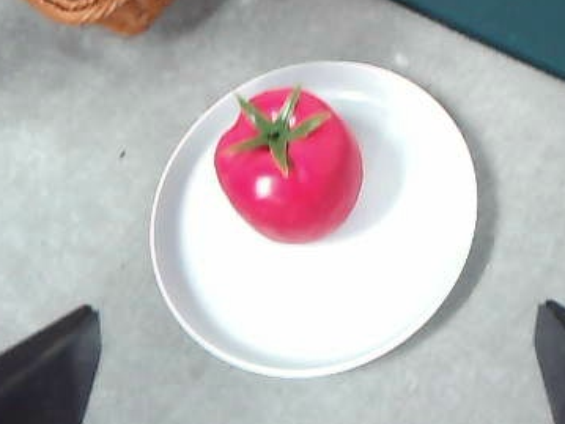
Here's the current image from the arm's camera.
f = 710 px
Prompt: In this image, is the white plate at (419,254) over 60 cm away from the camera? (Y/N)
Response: N

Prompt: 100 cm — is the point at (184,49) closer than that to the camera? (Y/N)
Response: Y

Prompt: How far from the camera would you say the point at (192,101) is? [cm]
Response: approx. 47.0 cm

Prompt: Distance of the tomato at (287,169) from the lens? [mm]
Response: approx. 356 mm

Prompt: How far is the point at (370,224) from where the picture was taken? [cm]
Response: approx. 39.6 cm

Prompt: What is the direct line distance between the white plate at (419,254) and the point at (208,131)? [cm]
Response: approx. 15.2 cm

